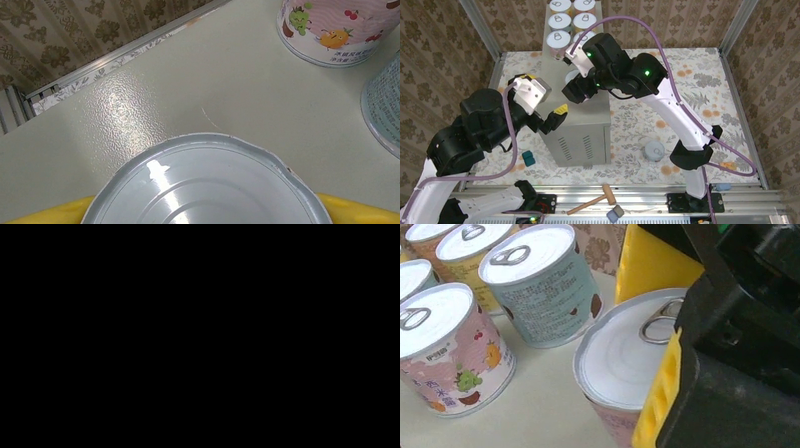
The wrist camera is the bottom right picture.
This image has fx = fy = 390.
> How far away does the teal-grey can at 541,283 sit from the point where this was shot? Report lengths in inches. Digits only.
10.2
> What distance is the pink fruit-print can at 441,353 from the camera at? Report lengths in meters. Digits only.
0.237
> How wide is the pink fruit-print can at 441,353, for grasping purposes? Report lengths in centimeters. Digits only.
6.7
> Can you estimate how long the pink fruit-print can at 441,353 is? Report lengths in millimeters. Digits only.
97
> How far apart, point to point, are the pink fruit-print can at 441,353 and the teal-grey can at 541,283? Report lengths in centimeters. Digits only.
7.7
